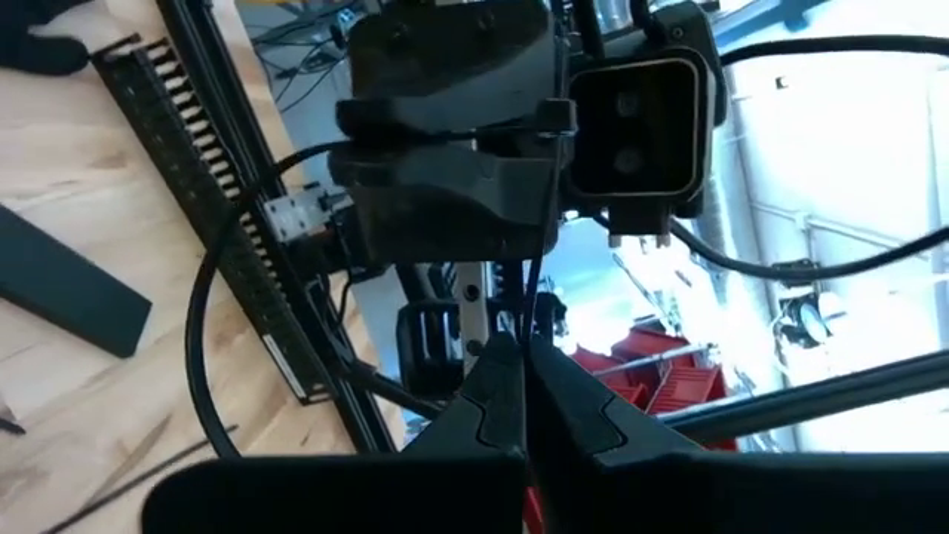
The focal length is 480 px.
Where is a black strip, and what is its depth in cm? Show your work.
Pixel: (54, 284)
Edges: (43, 317), (82, 256)
Size in pixels = √((82 − 43)² + (317 − 256)²) = 72 px
True size ≈ 5.0 cm
Depth = focal length × true size / size in pixels = 480 × 5.0 / 72 = 33.3 cm
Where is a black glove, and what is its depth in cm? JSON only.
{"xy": [54, 57], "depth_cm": 36.3}
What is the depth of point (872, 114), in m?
2.497
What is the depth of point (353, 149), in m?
0.081
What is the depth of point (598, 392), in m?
0.074
